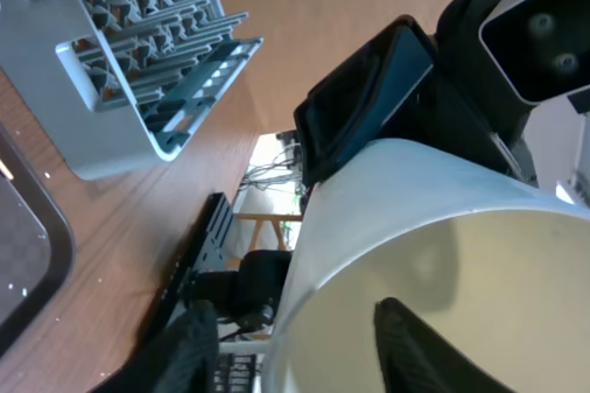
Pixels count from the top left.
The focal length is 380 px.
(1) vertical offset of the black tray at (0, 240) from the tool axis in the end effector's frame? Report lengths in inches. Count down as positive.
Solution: 4.0
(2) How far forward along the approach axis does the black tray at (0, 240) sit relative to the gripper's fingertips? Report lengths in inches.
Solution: 7.1
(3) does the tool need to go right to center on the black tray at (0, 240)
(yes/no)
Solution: No
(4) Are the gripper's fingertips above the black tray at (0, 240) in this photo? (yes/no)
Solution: No
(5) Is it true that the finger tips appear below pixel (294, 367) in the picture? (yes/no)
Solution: No
